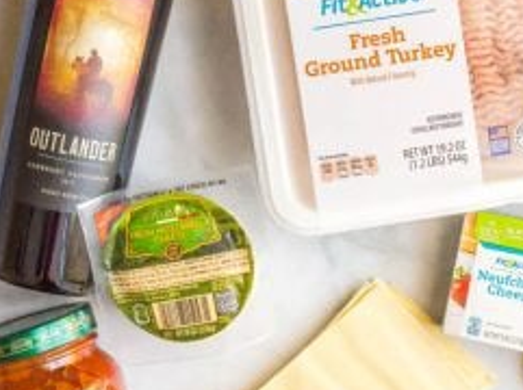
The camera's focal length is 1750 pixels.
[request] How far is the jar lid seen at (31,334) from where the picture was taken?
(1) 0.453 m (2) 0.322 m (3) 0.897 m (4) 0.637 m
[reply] (3)
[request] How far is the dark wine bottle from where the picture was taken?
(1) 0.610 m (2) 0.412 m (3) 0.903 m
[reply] (3)
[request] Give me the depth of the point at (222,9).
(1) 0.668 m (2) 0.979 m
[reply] (2)
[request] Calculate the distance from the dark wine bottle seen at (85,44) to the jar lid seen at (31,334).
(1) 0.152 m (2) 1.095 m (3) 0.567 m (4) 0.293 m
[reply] (1)
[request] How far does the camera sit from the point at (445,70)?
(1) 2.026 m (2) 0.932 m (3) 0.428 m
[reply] (2)
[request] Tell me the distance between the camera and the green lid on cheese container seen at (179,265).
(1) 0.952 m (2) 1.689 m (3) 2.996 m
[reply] (1)
